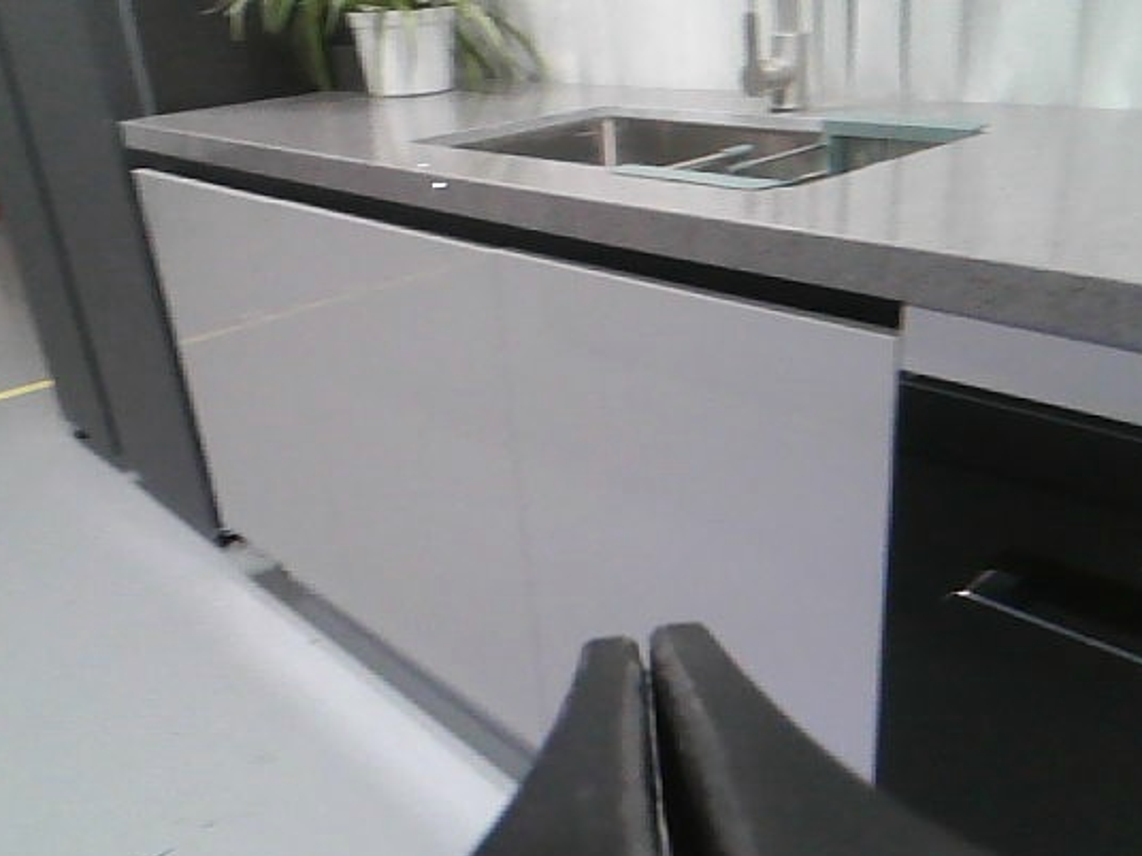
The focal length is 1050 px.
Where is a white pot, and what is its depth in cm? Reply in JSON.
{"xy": [401, 47], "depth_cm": 166.2}
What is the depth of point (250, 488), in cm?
175.5
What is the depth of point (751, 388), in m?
0.85
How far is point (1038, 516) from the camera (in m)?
0.71
